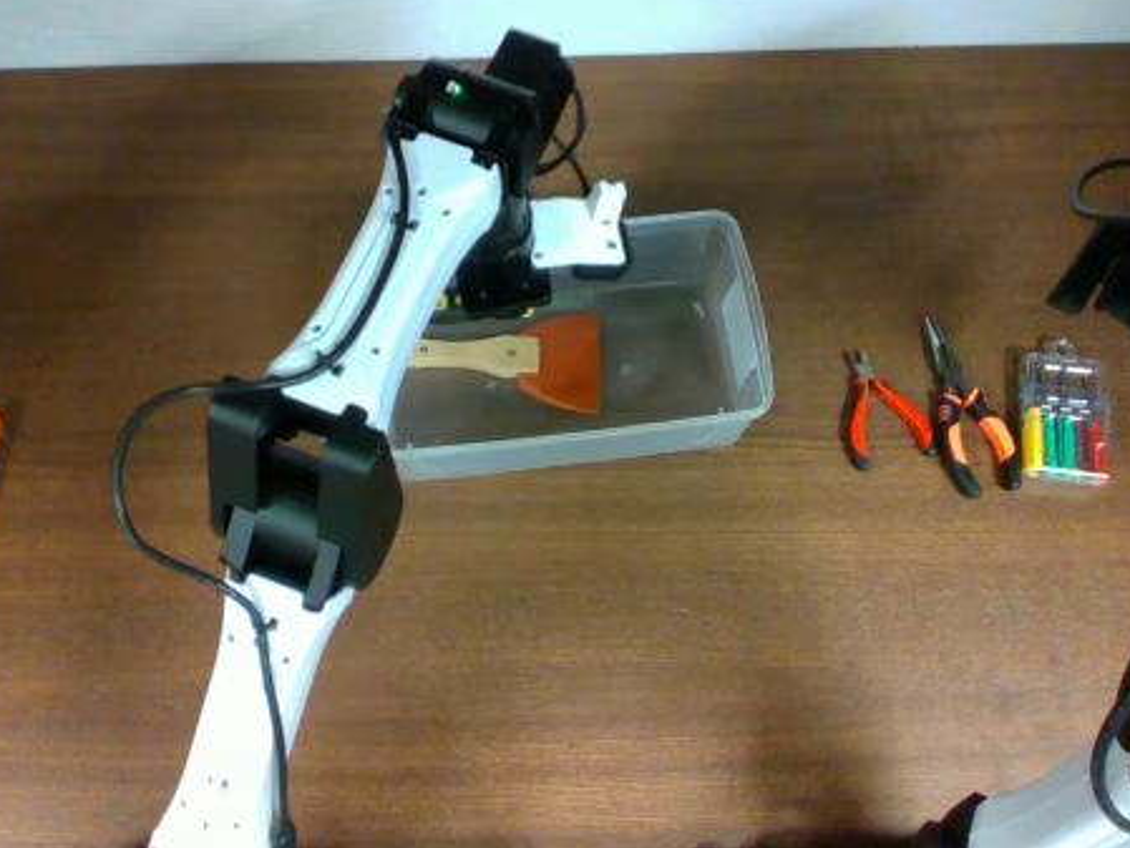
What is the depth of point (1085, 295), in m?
0.747
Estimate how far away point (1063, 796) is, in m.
0.600
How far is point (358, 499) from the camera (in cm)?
57.9
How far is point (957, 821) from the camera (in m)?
0.719
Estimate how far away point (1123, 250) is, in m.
0.745
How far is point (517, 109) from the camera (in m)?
0.655
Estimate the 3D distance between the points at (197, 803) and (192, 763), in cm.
2.4
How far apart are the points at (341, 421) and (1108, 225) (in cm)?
51.5
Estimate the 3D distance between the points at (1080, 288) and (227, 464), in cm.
54.6
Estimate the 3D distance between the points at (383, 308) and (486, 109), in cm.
13.8
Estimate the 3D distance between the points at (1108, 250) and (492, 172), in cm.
40.9
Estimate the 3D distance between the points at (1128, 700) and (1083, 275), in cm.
32.4
